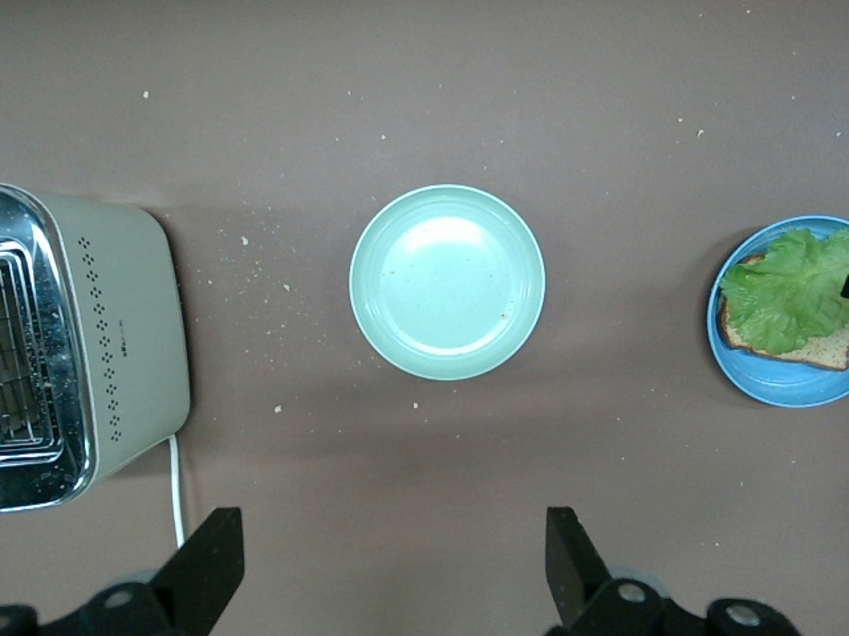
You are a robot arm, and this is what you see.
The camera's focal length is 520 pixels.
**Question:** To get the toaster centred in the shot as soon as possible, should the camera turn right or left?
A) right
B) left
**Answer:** B)

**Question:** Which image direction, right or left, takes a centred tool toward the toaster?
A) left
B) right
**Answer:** A)

